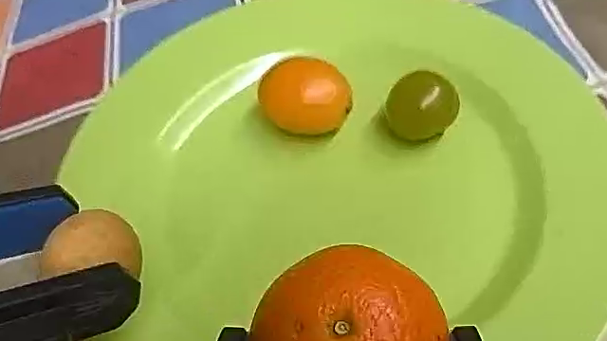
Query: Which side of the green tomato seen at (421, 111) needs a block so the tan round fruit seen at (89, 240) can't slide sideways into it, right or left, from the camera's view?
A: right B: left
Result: B
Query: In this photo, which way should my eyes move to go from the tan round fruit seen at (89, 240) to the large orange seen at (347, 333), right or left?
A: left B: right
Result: B
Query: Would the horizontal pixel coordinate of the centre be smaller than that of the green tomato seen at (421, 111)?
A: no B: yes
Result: B
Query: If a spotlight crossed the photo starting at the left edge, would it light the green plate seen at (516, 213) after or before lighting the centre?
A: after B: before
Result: A
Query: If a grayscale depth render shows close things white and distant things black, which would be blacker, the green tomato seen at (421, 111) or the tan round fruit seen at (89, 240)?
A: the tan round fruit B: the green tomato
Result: B
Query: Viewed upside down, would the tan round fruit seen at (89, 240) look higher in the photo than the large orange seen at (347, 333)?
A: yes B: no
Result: B
